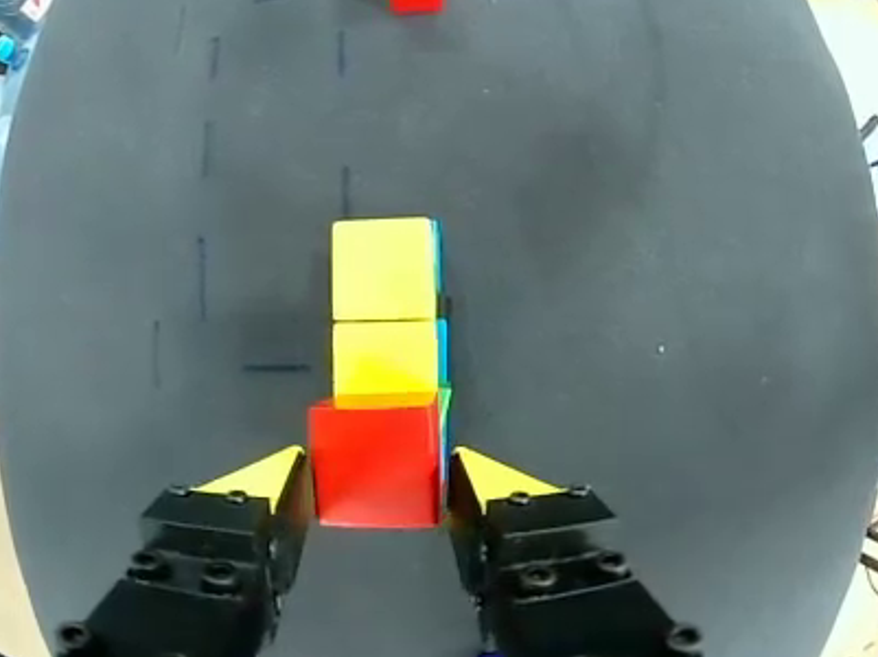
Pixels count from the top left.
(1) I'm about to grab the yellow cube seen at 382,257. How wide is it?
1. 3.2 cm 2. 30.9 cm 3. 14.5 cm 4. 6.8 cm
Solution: 1. 3.2 cm
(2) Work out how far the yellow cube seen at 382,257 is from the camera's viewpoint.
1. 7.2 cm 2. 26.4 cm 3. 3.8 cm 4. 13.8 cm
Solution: 4. 13.8 cm
